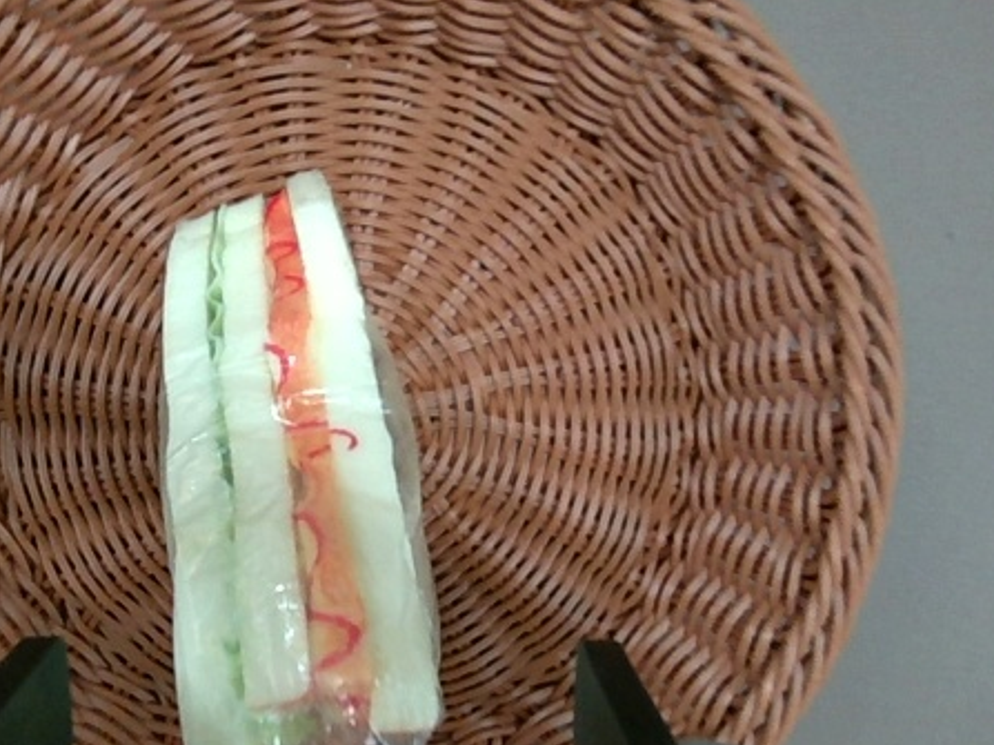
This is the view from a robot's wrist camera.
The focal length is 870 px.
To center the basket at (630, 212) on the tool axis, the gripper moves 8.4cm right and 8.5cm up.
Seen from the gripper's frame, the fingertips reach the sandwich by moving 0.8cm left, 2.4cm up and 1.8cm forward.
